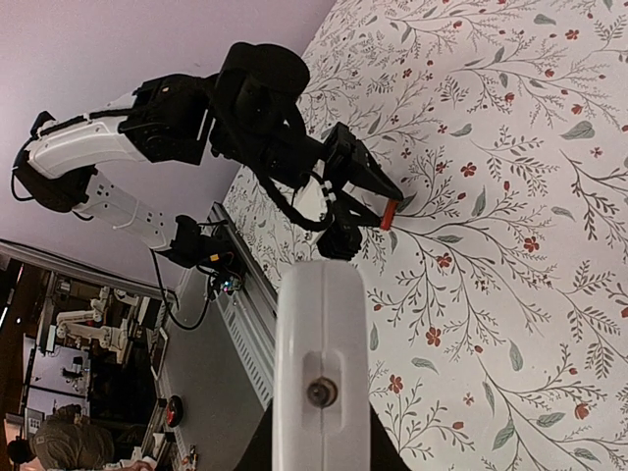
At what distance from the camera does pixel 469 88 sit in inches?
13.16

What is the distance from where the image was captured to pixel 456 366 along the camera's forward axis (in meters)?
0.263

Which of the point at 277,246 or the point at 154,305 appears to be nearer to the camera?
the point at 277,246

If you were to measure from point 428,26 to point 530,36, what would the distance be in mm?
178

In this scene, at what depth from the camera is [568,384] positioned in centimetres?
18.4

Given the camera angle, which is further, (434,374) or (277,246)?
(277,246)

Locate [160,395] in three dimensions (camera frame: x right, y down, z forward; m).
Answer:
(-0.446, 0.465, 0.818)

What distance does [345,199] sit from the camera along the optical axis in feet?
1.263

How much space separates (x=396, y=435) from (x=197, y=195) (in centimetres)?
72.4

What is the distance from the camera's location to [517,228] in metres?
0.257

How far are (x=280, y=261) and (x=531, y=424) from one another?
41.4 cm

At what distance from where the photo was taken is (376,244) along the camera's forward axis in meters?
0.384

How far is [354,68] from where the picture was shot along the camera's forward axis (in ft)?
1.740

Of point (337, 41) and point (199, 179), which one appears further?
point (199, 179)

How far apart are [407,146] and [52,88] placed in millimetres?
737

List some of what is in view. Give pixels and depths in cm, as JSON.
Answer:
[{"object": "remote control", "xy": [321, 363], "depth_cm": 6.0}, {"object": "battery", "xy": [390, 213], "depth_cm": 37.2}]

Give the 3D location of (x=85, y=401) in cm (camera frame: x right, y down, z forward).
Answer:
(-258.4, 188.7, 283.3)

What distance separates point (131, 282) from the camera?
0.819 m
